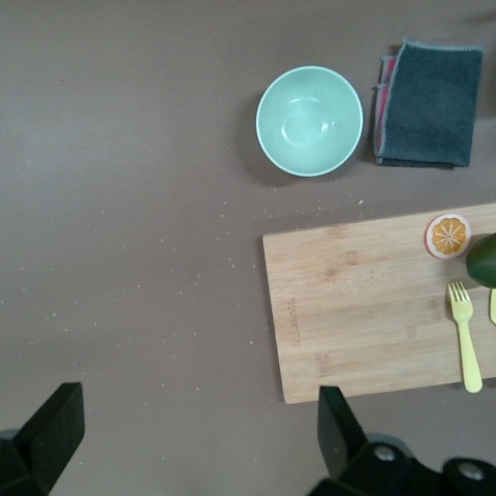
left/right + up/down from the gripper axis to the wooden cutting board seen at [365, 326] 19.2 cm right, then 8.3 cm down.
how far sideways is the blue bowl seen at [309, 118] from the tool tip 11.0 cm right.
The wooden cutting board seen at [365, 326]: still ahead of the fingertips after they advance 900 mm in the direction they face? Nope.
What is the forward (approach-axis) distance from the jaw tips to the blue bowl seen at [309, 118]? Roughly 34.3 cm.
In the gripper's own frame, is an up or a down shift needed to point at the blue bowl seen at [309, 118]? Up.
